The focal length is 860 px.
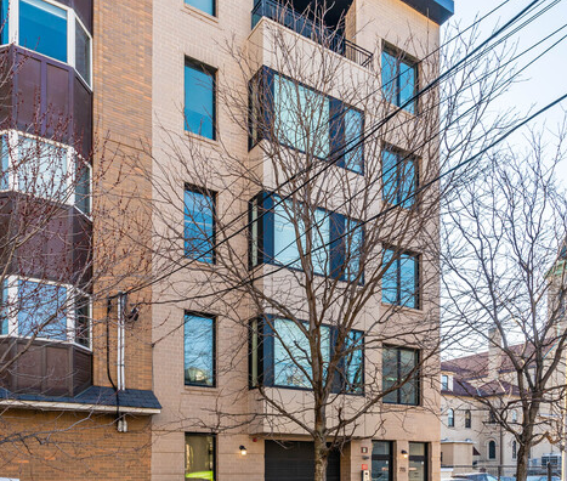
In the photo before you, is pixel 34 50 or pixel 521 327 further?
pixel 521 327

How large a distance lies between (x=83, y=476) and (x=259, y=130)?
838 cm

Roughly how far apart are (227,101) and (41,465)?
28.4 feet

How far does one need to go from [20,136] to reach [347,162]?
26.5ft

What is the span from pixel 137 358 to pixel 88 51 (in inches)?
263

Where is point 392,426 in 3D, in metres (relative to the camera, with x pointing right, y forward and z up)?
(2.91, 23.46, -4.95)

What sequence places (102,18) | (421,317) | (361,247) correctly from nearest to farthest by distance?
1. (361,247)
2. (102,18)
3. (421,317)

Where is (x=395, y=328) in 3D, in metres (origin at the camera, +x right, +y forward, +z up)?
(3.03, 23.71, -2.37)

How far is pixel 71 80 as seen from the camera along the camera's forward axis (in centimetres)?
1725

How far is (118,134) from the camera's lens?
18848 mm

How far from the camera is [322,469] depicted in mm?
15617

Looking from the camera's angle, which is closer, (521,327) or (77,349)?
(77,349)

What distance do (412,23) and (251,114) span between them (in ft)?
29.0

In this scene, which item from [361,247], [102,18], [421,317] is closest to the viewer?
[361,247]

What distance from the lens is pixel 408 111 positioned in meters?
23.7

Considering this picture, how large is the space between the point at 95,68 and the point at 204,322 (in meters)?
6.27

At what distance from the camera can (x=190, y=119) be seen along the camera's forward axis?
67.3ft

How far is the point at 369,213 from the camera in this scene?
64.6 ft

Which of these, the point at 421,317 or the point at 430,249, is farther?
the point at 421,317

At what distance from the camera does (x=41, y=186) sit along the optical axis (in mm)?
13086

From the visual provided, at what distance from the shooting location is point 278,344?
2037 centimetres

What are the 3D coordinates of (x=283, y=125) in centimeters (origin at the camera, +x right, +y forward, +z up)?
(0, 1709, 229)

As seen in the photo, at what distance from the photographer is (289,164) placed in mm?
16969
